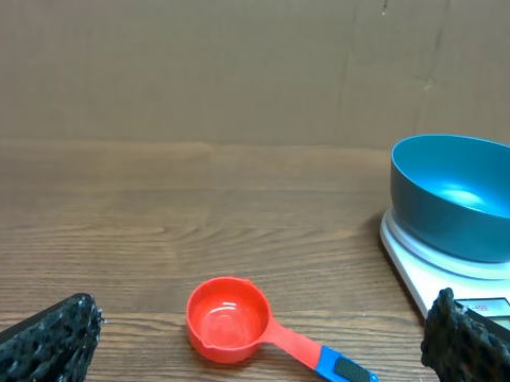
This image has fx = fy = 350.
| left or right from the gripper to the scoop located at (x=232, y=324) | left |
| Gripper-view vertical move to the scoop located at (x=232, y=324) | down |
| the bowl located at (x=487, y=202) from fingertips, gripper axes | 24.7 cm right, 10.8 cm down, 27.1 cm forward |
